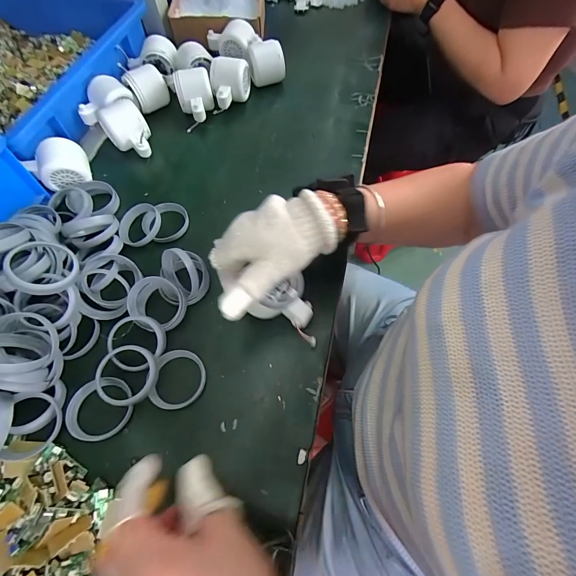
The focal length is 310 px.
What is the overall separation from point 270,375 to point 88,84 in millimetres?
516

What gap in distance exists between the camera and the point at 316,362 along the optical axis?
12.95 inches

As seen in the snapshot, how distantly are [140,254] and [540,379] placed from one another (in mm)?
409

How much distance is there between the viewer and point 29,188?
0.403 meters

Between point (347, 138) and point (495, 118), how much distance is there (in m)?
0.510

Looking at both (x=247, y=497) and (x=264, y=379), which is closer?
(x=247, y=497)

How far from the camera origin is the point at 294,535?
0.845ft

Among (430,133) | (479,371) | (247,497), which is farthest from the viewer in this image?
(430,133)

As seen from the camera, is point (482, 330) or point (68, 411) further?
point (68, 411)

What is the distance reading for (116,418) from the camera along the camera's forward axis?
30.6cm

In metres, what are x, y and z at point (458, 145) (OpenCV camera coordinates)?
(0.434, -0.364, 0.786)

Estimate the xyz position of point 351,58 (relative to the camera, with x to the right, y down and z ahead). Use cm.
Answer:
(12.0, -43.6, 58.5)

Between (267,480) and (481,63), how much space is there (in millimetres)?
842

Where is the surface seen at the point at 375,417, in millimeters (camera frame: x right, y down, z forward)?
(94, 139, 332)

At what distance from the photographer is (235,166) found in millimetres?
455

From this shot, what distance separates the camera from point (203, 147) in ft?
1.543

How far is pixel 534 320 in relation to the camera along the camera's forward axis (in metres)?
0.180

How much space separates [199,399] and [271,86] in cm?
52.6

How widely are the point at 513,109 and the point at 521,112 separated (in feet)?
0.156

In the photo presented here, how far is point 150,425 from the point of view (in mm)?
303

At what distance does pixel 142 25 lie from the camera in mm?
566

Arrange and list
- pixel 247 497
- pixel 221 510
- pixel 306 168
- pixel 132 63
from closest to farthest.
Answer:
pixel 221 510, pixel 247 497, pixel 306 168, pixel 132 63

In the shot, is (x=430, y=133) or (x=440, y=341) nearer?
(x=440, y=341)
